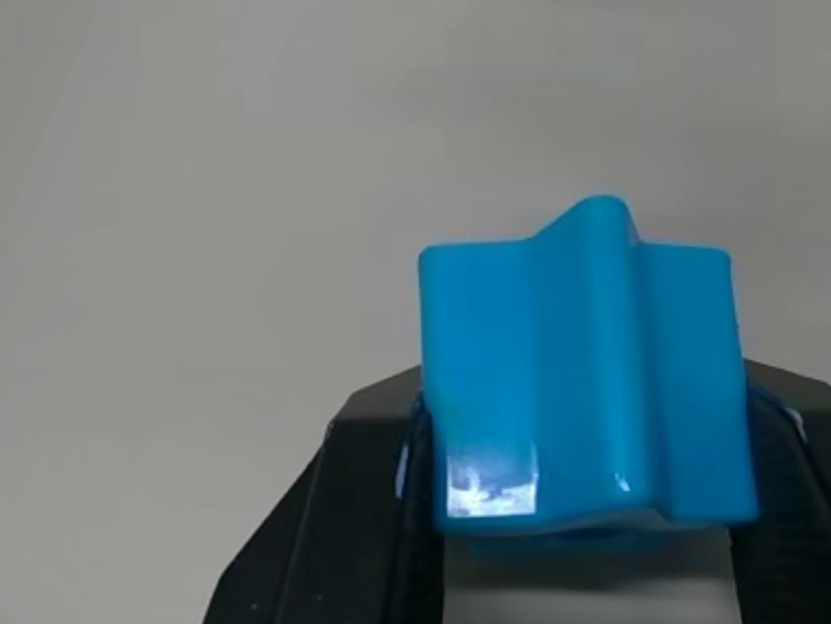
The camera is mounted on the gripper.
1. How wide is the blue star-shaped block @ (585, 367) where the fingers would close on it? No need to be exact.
~0.03 meters
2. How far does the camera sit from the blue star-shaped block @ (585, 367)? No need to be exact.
~0.07 meters
